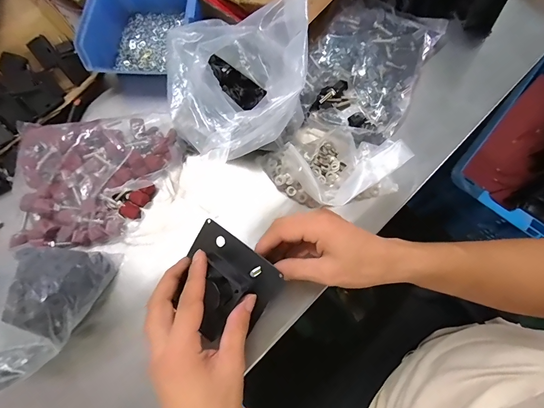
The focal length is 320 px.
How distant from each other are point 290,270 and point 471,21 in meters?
0.405

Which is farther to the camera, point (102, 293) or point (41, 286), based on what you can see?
point (102, 293)

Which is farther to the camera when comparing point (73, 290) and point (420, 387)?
point (420, 387)

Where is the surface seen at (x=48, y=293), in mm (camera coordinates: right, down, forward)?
(-202, 81, 298)

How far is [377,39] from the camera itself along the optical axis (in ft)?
1.303

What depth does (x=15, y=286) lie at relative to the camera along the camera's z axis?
0.949 feet

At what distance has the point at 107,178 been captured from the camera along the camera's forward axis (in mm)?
358

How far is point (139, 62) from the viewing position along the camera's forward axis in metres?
0.426

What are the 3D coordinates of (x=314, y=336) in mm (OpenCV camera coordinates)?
(79, 239, 569)

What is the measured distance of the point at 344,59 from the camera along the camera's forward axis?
0.382 meters

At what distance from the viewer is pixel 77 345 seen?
339mm

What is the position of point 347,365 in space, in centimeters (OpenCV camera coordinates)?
(13.5, 28.3, 55.3)

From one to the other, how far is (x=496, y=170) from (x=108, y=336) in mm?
879

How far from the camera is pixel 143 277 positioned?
1.186 ft

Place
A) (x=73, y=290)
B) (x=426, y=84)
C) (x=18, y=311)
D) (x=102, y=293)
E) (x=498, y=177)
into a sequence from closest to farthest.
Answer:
(x=18, y=311) → (x=73, y=290) → (x=102, y=293) → (x=426, y=84) → (x=498, y=177)

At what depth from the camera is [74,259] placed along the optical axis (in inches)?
13.24

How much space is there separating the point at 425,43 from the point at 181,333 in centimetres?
43.1

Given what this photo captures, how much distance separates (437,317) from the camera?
54.0 cm

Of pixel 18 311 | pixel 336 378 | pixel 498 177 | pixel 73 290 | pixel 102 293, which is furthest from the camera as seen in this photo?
pixel 498 177

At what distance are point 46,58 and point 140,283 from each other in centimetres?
29.6

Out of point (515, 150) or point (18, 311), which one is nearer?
point (18, 311)

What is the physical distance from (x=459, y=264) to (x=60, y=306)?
37.5 centimetres

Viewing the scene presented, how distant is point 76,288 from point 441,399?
0.405 m
